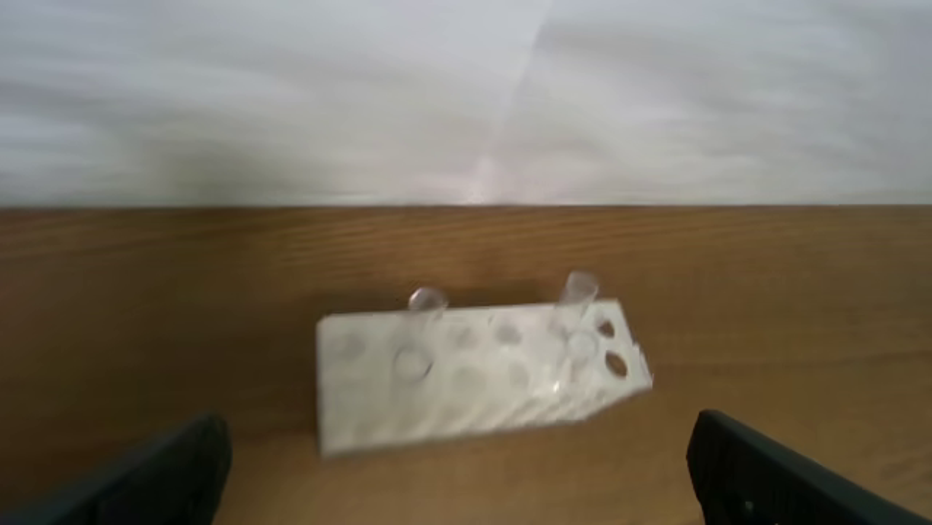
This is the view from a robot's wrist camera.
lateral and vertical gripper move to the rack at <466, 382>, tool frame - 3 millimeters to the left / 94 millimeters down.
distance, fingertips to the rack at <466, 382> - 157 millimeters.
